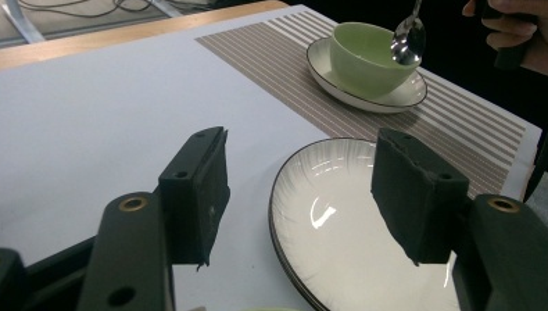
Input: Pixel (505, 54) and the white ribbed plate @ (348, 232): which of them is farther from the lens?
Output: pixel (505, 54)
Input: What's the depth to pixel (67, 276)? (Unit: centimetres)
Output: 6.7
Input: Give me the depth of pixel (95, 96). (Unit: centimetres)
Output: 33.3
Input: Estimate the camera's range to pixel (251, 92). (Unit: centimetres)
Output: 39.0
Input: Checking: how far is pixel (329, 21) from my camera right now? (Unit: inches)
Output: 24.1
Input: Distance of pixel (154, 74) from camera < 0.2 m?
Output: No.
